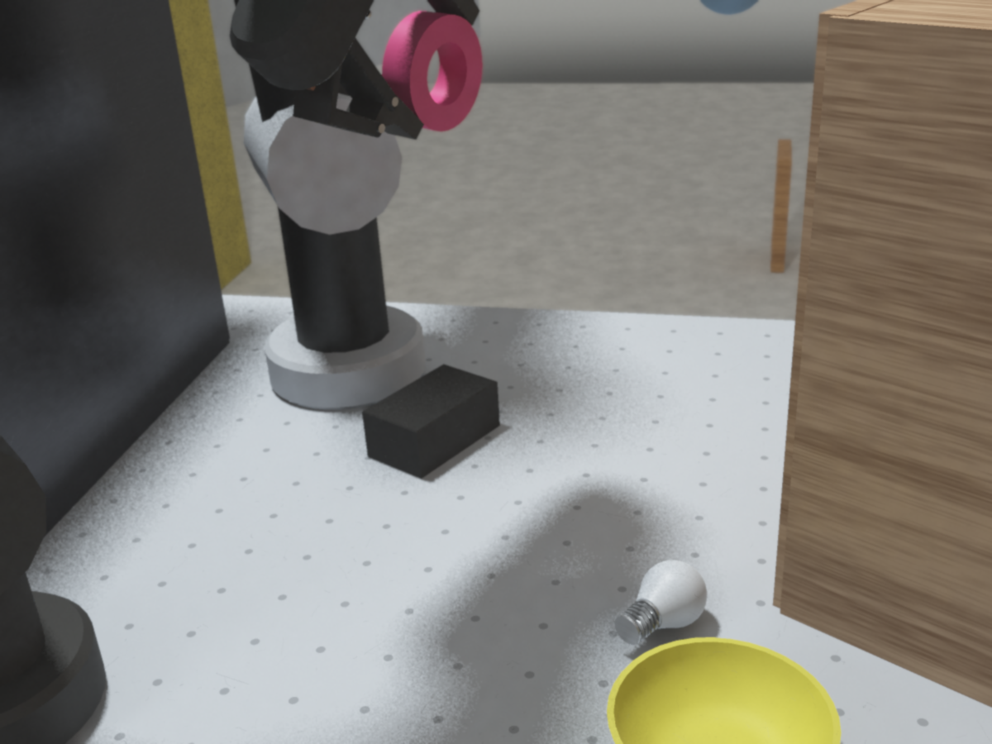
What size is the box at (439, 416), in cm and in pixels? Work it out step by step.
True size ≈ 9.7 cm
Opposite edges: (370, 457), (497, 383)
Size in the image = √((497 − 370)² + (457 − 383)²) = 147 px
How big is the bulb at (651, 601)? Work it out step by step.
True size ≈ 4.7 cm
Opposite edges: (619, 614), (704, 582)
Size in the image = √((704 − 619)² + (614 − 582)²) = 91 px
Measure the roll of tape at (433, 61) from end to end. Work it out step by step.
True size ≈ 5.4 cm
Opposite edges: (421, 121), (443, 13)
Size in the image = √((443 − 421)² + (121 − 13)²) = 110 px
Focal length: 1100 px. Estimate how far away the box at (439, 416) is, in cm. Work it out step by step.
Distance = focal length × true size / size in the image = 1100 × 9.7 / 147 = 72.6 cm
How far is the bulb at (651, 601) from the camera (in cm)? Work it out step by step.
Distance = focal length × true size / size in the image = 1100 × 4.7 / 91 = 56.8 cm
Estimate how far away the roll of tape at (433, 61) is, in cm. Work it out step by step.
Distance = focal length × true size / size in the image = 1100 × 5.4 / 110 = 54.0 cm
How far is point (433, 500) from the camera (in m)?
0.676
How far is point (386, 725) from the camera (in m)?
0.512
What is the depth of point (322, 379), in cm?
77.0
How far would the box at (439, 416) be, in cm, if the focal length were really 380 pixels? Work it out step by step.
Distance = focal length × true size / size in the image = 380 × 9.7 / 147 = 25.1 cm
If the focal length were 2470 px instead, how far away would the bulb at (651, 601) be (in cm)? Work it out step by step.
Distance = focal length × true size / size in the image = 2470 × 4.7 / 91 = 127.6 cm
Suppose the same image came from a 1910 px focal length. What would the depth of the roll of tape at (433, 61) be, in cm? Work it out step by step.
Distance = focal length × true size / size in the image = 1910 × 5.4 / 110 = 93.8 cm
